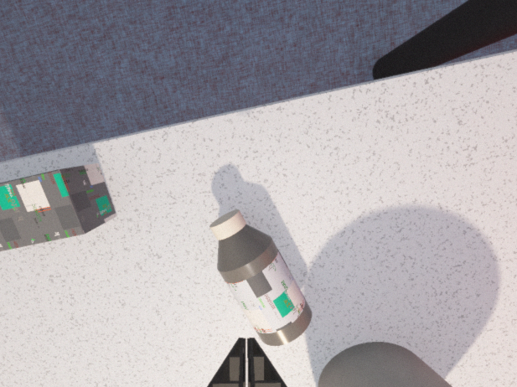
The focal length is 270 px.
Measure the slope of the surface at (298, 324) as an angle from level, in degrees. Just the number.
34
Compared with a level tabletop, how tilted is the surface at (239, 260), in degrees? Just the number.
33
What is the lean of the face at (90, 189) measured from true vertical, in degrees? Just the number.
0
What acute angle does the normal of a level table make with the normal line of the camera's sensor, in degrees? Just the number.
12
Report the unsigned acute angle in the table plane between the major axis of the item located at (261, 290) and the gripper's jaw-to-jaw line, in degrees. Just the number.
62
